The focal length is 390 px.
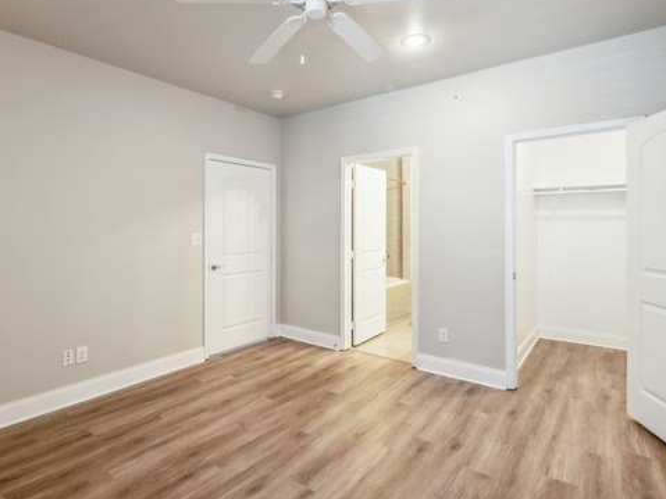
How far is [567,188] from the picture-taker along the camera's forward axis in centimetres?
453

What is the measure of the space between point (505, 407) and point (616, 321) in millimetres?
2345

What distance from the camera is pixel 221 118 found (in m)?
3.99

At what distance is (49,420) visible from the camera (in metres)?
2.66

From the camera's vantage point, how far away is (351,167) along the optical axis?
4270 mm

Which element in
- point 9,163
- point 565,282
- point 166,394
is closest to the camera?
point 9,163

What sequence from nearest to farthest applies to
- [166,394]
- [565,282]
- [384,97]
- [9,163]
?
[9,163] → [166,394] → [384,97] → [565,282]

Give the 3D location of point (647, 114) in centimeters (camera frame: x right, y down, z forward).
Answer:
(215, -94, 279)

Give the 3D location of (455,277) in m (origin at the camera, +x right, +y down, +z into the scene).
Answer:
(1.08, 0.24, 3.58)

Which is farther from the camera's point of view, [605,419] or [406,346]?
[406,346]

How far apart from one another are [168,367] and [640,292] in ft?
12.2

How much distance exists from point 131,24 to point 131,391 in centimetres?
278

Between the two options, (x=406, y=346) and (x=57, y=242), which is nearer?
(x=57, y=242)

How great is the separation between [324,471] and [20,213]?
264cm

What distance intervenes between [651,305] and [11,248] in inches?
167

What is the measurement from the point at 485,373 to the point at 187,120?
3578 millimetres

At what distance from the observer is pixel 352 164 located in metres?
4.26

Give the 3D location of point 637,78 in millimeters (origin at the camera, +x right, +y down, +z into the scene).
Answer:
(2114, -1201, 2814)

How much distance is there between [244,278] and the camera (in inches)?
171

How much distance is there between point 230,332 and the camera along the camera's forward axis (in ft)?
13.7

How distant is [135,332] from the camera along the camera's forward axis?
3.31 metres

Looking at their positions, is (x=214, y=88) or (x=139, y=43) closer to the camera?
(x=139, y=43)

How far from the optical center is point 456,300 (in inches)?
141
